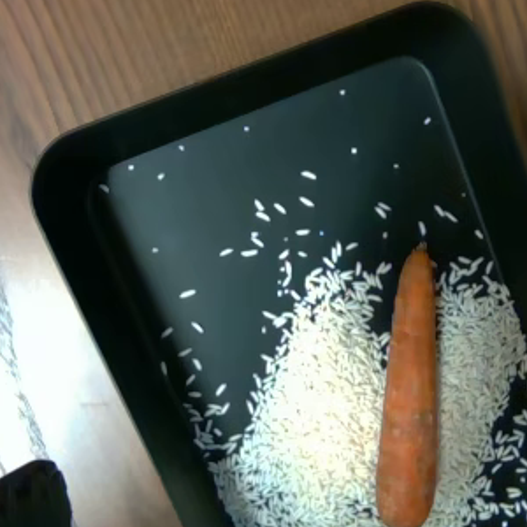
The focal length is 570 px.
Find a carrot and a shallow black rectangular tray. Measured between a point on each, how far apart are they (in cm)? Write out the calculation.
Carrot: at (410, 429), depth ~ 25.5 cm
Shallow black rectangular tray: at (262, 125), depth ~ 25.6 cm
Difference across the image ~ 15.1 cm
Depth difference = 25.6 - 25.5 = 0.1 cm
Distance = sqrt(difference across the image**2 + depth difference**2) = sqrt(15.1**2 + 0.1**2) = 15.1 cm
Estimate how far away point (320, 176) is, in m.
0.262
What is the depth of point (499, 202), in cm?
26.2
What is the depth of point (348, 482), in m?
0.280
